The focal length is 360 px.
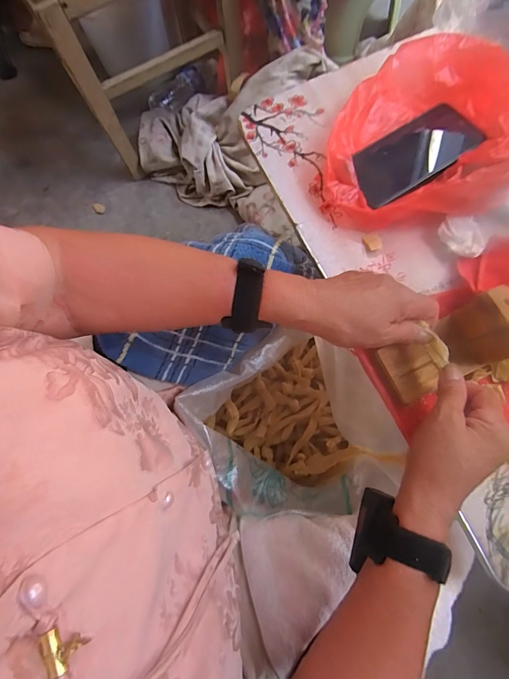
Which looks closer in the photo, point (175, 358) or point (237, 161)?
point (175, 358)

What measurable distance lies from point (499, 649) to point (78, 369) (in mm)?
1052

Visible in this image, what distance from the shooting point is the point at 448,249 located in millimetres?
384

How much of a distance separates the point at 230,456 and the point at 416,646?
25.8cm

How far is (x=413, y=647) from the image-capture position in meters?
0.214

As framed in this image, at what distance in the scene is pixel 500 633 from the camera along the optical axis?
732 millimetres

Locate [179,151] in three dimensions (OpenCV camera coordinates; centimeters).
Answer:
(-18.7, -48.2, 94.3)

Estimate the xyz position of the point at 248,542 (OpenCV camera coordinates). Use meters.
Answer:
(-0.005, 0.226, 0.391)

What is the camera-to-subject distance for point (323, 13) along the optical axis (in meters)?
0.829

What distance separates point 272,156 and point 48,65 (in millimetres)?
1166

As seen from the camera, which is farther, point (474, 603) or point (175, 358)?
point (474, 603)

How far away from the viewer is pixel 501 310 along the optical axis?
28.4 cm

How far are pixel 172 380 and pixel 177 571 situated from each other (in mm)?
224

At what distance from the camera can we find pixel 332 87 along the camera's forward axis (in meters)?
0.457

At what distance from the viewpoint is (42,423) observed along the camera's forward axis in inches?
7.26

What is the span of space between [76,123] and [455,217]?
1099mm

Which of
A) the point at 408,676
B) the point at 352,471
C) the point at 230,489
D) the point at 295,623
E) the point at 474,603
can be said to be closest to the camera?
the point at 408,676

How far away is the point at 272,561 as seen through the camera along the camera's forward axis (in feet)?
1.188

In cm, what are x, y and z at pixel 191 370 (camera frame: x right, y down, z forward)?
(-7.3, 3.8, 43.1)

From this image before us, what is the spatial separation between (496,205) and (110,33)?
3.719 feet

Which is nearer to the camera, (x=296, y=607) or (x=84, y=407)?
(x=84, y=407)

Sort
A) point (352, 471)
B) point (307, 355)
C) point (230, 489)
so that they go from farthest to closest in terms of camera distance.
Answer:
point (307, 355) > point (352, 471) > point (230, 489)

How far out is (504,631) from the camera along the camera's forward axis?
73.0 centimetres
